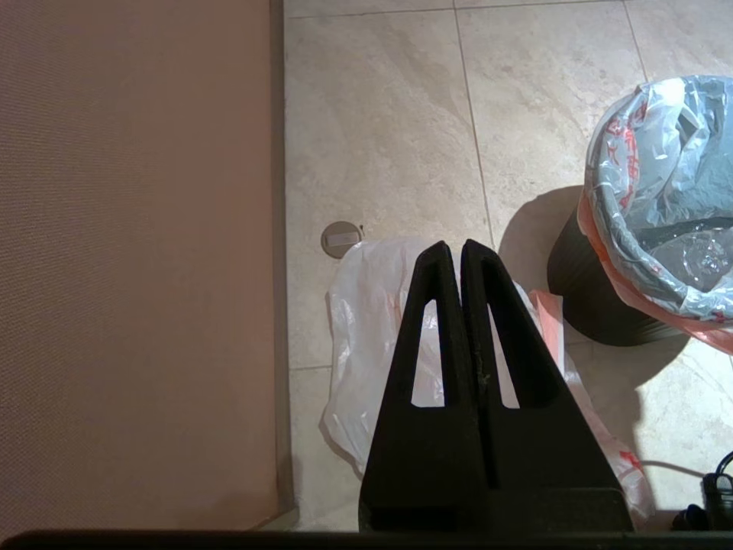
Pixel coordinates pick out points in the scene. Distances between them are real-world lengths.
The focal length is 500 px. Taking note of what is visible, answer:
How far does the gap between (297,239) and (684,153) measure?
19.91 inches

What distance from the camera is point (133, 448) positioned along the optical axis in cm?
32.4

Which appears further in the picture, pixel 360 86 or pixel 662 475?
pixel 360 86

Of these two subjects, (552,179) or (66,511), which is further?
(552,179)

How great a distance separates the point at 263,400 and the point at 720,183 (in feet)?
1.796

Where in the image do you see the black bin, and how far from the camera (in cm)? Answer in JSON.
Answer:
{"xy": [595, 305], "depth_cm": 59.3}

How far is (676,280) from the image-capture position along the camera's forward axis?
0.387 metres

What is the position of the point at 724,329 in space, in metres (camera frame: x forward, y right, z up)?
(0.384, 0.296, -0.045)

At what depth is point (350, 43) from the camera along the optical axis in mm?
898

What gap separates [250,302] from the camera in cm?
55.3

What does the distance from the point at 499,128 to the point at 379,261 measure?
33.7cm

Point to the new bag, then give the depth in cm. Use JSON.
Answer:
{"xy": [373, 305], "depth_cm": 63.9}

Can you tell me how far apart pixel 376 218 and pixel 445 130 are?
20.1 centimetres

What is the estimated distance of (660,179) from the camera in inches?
19.35

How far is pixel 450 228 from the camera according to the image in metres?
0.748

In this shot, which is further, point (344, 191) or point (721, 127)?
point (344, 191)

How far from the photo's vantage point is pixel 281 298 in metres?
0.682

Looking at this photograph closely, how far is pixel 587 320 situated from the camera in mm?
634

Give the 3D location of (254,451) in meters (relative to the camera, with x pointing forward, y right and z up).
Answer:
(0.521, -0.114, -0.182)
